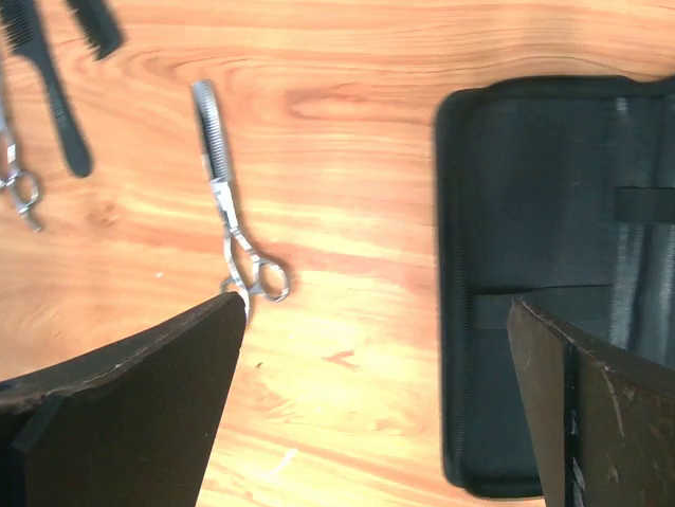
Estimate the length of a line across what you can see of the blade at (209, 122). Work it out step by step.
Physical size ≈ 5.9 cm
Endpoints: (201, 82), (221, 177)
Apparent size = √((221 - 201)² + (177 - 82)²) = 97 px
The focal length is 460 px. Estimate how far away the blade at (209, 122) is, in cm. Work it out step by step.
Distance = focal length · physical size / apparent size = 460 · 5.9 / 97 = 28.0 cm
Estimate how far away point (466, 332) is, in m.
0.229
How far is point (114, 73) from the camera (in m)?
0.294
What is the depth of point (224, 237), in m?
0.298
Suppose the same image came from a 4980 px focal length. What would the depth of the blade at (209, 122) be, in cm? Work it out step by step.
Distance = focal length · physical size / apparent size = 4980 · 5.9 / 97 = 302.9 cm
